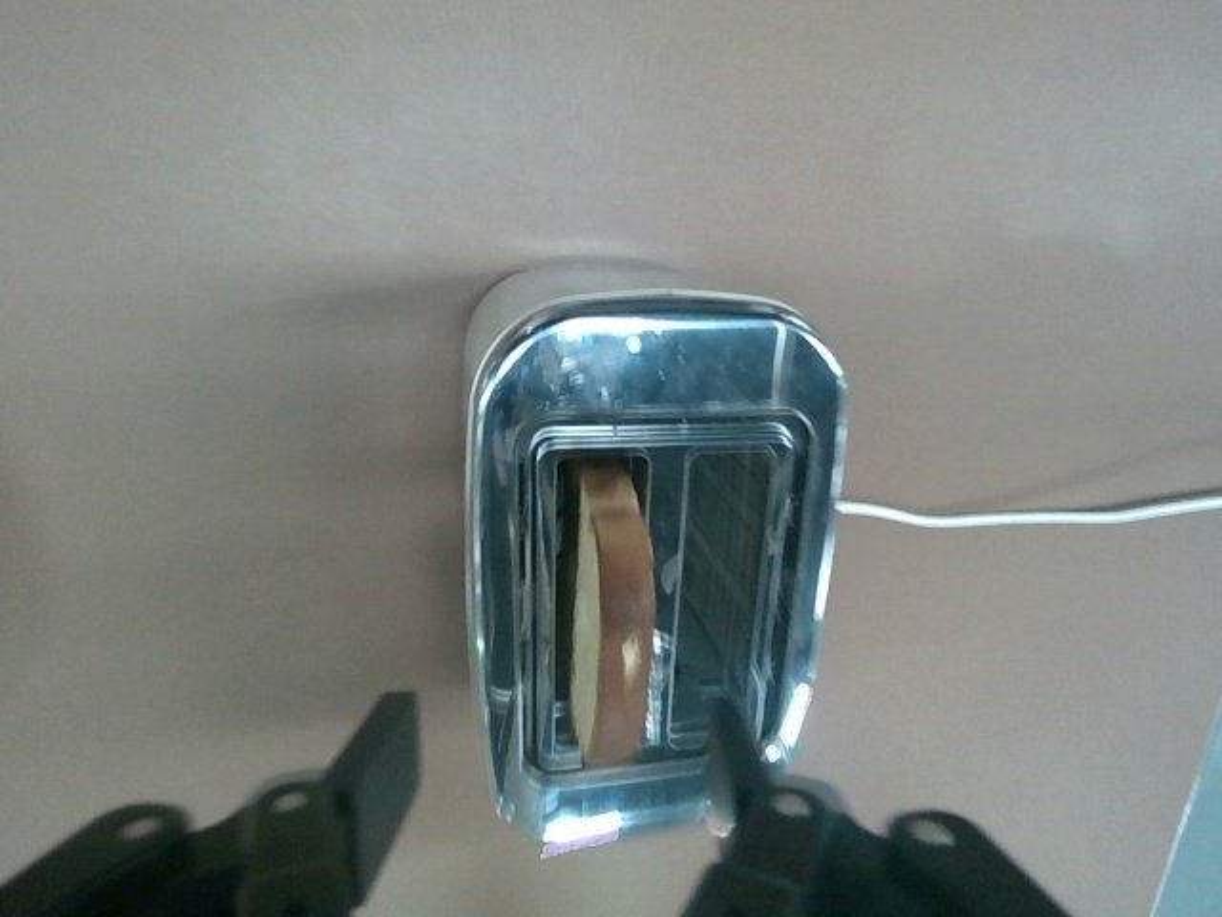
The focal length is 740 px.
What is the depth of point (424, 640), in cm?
49.8
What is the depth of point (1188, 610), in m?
0.631
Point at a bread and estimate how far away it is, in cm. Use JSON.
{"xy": [613, 597], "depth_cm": 25.3}
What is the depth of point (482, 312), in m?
0.413
